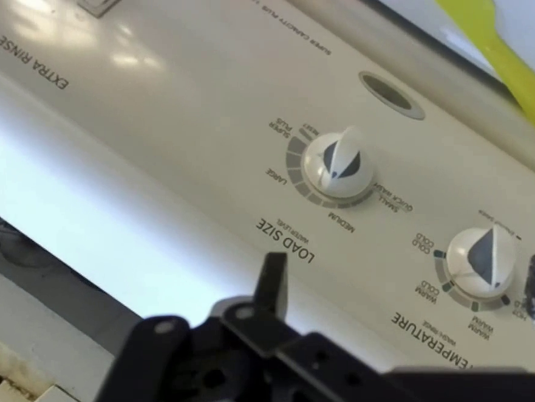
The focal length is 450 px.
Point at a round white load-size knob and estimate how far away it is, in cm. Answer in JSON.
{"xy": [337, 165], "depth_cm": 22.7}
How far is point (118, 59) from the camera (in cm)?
24.8
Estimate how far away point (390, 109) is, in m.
0.273
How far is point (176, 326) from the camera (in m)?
0.107
